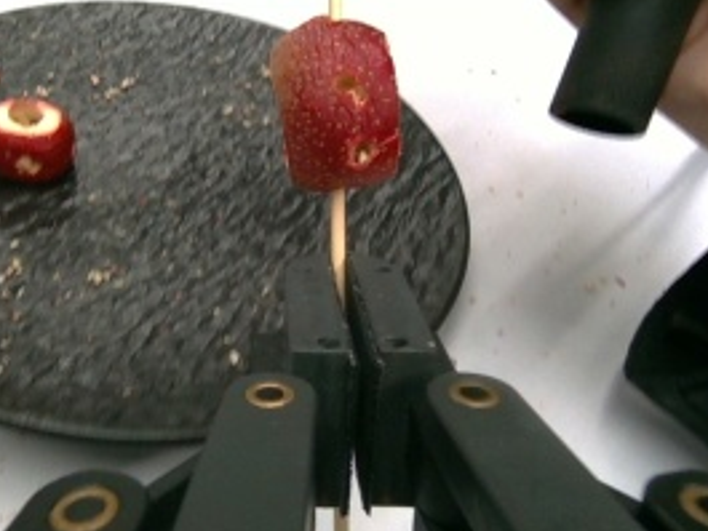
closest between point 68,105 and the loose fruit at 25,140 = loose fruit at 25,140
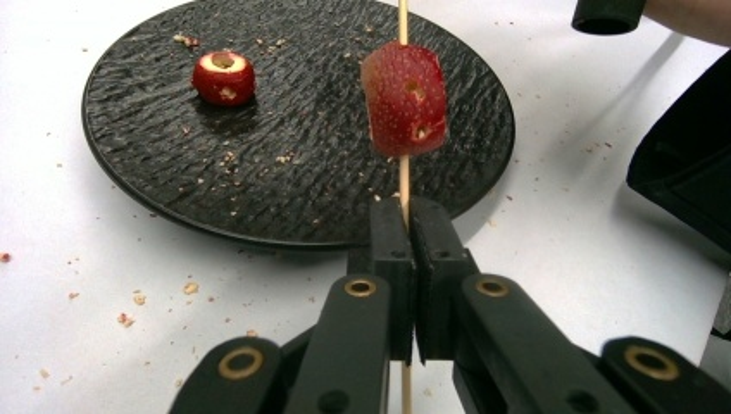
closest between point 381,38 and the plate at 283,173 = plate at 283,173
